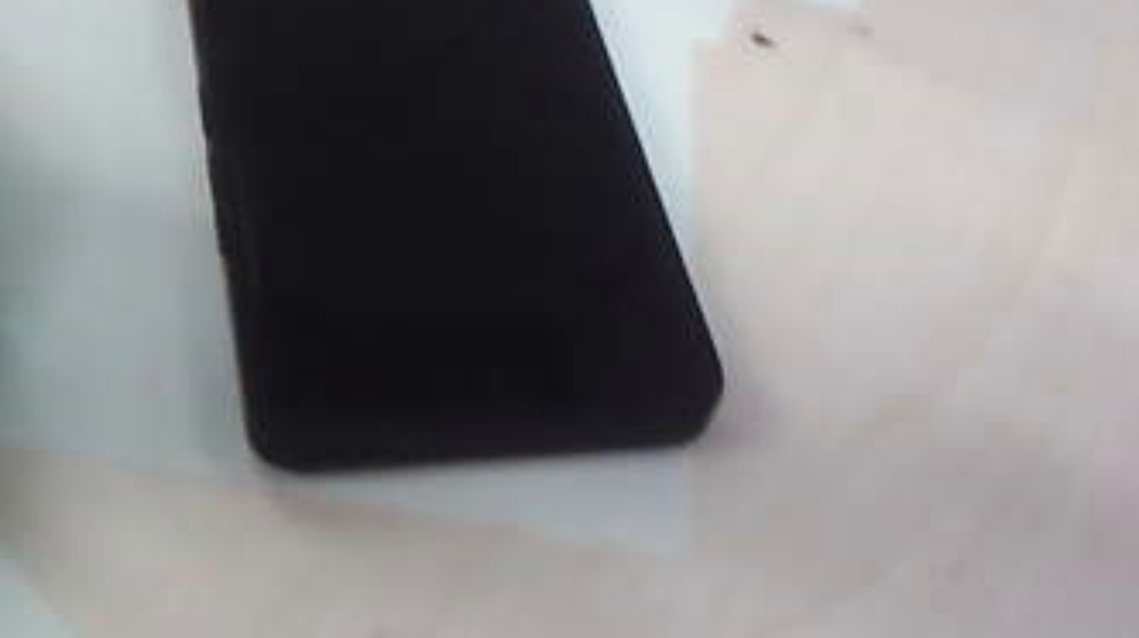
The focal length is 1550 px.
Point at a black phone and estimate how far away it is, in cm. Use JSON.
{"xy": [454, 265], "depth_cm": 26.5}
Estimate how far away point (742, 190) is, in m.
0.30
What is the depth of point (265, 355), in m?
0.25
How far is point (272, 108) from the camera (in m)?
0.28
